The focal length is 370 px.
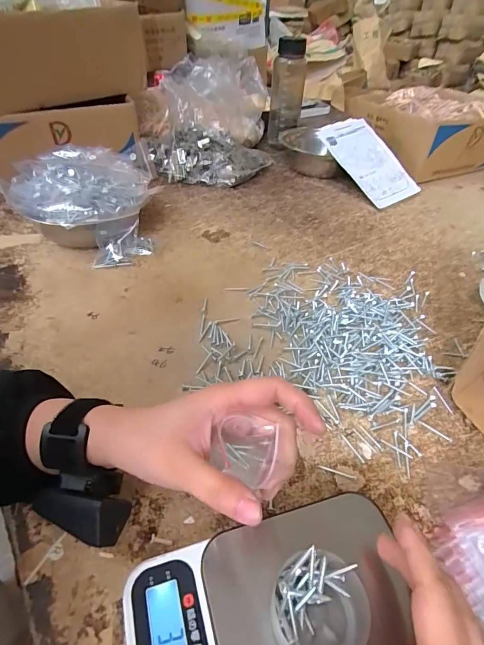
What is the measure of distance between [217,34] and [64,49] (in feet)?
2.842

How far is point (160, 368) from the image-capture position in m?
0.421

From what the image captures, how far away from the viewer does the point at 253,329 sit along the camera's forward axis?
18.62 inches

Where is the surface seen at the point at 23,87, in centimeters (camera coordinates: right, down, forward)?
(-50.4, -54.1, 83.7)

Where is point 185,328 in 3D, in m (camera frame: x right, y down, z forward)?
(-0.071, 0.007, 0.467)

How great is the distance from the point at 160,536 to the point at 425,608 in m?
0.190

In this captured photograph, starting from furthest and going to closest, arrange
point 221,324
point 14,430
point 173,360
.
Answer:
point 221,324 > point 173,360 > point 14,430

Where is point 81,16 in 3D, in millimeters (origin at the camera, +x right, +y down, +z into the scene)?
(-300, -576, 682)

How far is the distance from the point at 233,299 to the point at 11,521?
1.110 ft

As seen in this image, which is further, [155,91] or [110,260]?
[155,91]

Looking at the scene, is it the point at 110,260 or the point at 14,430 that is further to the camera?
the point at 110,260

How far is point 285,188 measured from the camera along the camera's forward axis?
0.817 meters

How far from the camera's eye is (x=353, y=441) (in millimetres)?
366

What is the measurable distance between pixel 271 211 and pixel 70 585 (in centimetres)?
64.2

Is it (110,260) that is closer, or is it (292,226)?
(110,260)

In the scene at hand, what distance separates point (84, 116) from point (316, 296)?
2.017 ft

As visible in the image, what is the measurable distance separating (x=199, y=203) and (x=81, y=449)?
1.927 feet

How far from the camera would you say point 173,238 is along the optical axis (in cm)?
63.0

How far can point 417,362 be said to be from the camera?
0.439m

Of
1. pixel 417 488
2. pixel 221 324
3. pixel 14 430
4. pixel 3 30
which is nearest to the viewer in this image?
pixel 14 430

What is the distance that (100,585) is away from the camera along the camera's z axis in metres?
0.268

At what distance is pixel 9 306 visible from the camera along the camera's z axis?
48.1 cm

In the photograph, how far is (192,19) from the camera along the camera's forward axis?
1.335 meters
